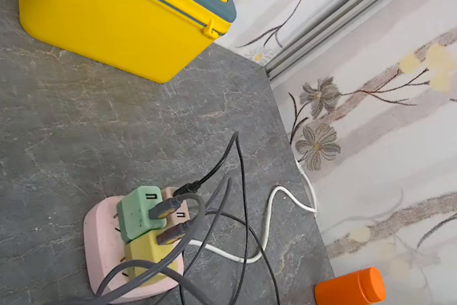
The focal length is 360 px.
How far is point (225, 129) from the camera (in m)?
0.64
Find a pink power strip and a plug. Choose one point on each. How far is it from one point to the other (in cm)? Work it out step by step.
Pink power strip: at (104, 244), depth ≈ 34.8 cm
Plug: at (137, 222), depth ≈ 34.4 cm
Gap across the image ≈ 3.9 cm
Depth gap = 34.8 - 34.4 = 0.4 cm
Total distance = √(gap across the image² + depth gap²) = √(3.9² + 0.4²) = 3.9 cm
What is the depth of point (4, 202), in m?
0.32
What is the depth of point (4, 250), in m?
0.31
